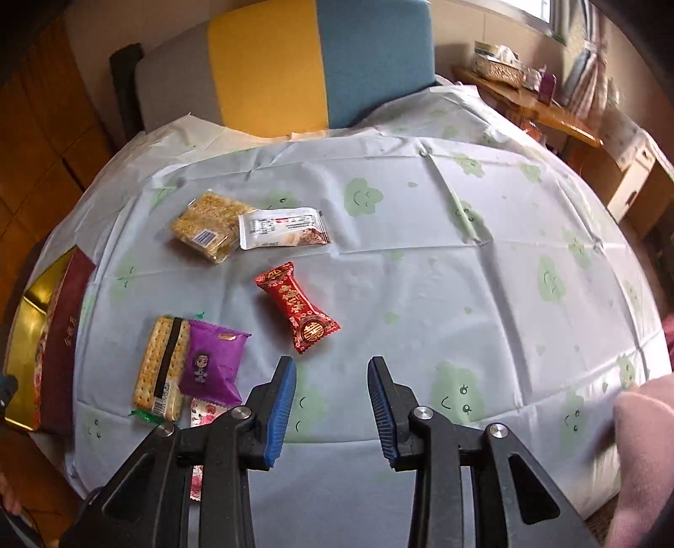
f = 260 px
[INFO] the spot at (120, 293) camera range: 24.3 cm
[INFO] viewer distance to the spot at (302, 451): 15.9 cm
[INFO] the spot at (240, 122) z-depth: 73.6 cm
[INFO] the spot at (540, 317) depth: 19.0 cm
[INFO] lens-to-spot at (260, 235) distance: 23.8 cm
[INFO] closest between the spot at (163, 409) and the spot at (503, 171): The spot at (163, 409)
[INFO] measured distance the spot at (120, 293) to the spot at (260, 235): 20.1 cm
